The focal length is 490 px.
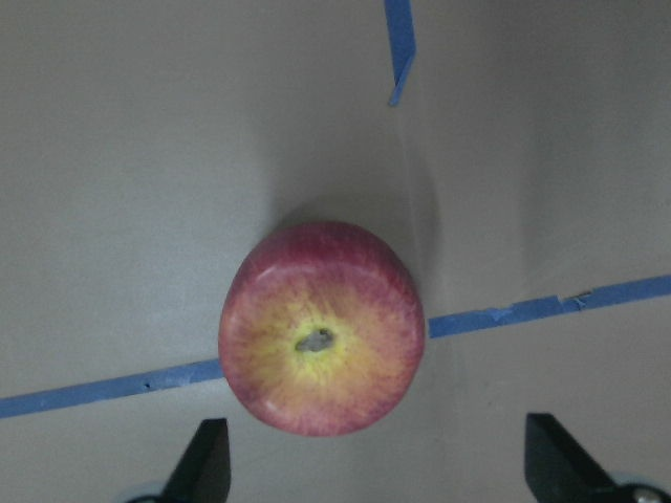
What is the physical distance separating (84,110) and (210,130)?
0.163 feet

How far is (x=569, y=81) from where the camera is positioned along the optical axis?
19.6cm

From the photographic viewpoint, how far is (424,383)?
0.229 metres

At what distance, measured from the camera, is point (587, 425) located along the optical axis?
0.238 m

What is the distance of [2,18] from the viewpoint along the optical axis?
0.183m

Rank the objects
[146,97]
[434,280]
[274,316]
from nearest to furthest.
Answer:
1. [274,316]
2. [146,97]
3. [434,280]

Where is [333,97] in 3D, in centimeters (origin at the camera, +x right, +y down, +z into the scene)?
(-0.2, -6.1, 19.4)

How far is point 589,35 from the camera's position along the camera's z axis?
0.192 m

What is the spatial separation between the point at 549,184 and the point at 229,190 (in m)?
0.135

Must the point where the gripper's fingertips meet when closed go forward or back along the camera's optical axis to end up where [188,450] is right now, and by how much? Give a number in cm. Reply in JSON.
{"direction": "back", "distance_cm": 3.4}

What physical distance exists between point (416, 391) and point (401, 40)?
6.06 inches

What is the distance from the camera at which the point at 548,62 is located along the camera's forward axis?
0.194 metres

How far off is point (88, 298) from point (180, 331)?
0.042 metres

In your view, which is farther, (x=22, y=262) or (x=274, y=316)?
(x=22, y=262)

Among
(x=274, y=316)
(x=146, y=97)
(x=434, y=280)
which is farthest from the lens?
(x=434, y=280)

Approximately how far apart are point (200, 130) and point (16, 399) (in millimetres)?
152

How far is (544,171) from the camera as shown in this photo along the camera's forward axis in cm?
20.5

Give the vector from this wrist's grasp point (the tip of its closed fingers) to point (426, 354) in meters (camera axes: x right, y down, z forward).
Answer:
(0.029, -0.010, 0.065)

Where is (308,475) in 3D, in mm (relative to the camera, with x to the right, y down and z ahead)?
(-14, 110, 240)

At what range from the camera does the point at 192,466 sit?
0.385 feet

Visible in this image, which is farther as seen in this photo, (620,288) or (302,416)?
(620,288)

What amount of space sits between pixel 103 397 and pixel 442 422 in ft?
0.524

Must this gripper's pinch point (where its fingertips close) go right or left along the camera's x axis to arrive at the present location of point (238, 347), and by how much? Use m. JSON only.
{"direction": "left", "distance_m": 0.043}

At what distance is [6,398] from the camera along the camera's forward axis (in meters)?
0.223

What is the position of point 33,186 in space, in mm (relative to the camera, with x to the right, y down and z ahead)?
(-125, -27, 199)

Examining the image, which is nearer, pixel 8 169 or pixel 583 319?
pixel 8 169

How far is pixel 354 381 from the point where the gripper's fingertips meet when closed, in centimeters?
1.7
